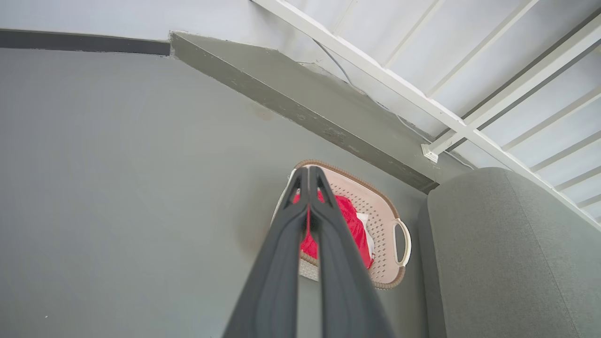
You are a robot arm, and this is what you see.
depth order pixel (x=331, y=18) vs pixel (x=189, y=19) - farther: Pixel (x=331, y=18)
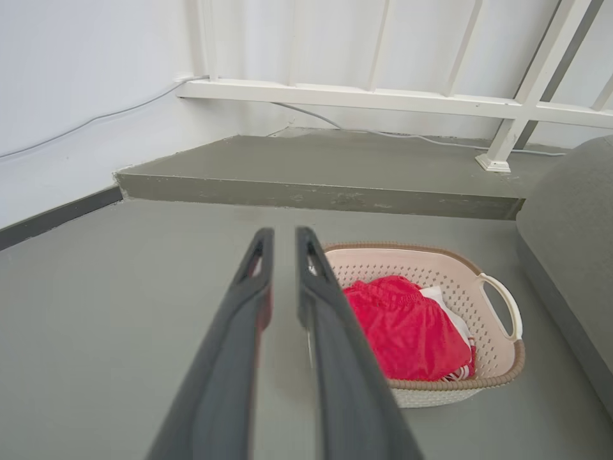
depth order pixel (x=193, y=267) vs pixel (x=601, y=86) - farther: Pixel (x=601, y=86)
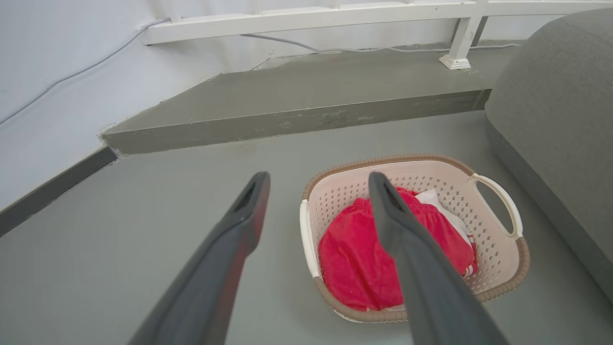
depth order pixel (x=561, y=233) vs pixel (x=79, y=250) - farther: Pixel (x=79, y=250)
